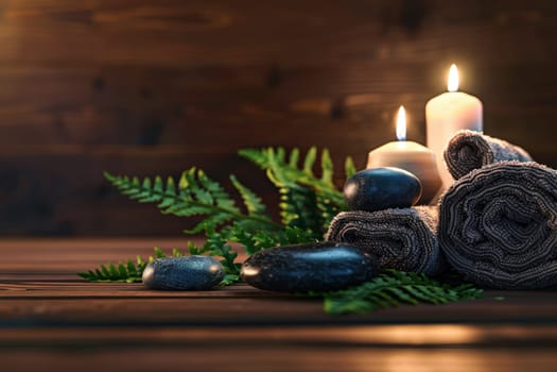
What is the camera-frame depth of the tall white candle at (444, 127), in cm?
87.5
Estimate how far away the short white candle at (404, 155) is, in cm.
83.4
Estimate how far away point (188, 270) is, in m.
0.66
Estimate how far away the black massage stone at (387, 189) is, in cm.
69.9
